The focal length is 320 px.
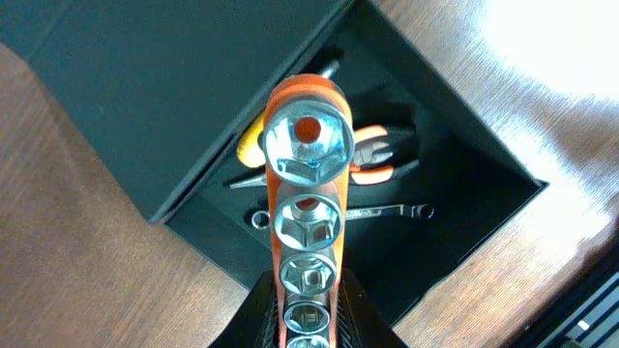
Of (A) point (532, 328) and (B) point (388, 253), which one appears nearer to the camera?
(B) point (388, 253)

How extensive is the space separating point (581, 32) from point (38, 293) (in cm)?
55.7

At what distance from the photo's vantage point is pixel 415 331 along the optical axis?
333 millimetres

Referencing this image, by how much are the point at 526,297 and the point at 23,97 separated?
517 millimetres

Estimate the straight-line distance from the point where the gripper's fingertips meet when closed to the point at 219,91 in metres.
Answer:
0.145

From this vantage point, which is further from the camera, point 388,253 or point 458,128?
point 388,253

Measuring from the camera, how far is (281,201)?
6.1 cm

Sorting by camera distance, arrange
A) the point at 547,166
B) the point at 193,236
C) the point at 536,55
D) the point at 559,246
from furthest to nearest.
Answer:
the point at 559,246 → the point at 547,166 → the point at 536,55 → the point at 193,236

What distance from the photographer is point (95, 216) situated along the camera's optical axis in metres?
0.287

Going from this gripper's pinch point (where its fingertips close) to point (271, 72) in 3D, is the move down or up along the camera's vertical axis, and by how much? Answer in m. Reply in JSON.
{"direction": "up", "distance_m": 0.096}

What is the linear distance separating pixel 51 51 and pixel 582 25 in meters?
0.442

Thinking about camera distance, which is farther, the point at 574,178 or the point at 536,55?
the point at 574,178

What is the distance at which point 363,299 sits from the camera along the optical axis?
0.072 m

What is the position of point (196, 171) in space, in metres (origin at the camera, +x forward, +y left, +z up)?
(0.202, 0.073, 0.002)

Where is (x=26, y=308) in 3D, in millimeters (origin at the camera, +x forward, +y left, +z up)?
(305, 278, -131)

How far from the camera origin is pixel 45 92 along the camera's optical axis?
263 mm

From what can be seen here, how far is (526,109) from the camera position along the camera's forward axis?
28.5 centimetres

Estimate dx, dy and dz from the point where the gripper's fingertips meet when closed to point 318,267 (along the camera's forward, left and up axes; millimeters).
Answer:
(-26, -3, 13)

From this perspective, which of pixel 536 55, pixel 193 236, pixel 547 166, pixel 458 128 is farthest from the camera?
pixel 547 166

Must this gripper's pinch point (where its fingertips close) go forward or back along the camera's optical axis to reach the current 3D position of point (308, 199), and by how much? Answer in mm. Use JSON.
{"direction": "back", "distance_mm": 32}

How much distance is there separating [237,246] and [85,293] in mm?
175

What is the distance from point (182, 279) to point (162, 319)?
5.0cm

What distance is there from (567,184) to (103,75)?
1.366ft

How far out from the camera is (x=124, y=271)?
301 millimetres

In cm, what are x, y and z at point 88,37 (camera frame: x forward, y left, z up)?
(23.3, 16.6, 10.3)

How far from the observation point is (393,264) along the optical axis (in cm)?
29.0

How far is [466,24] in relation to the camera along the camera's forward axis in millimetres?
265
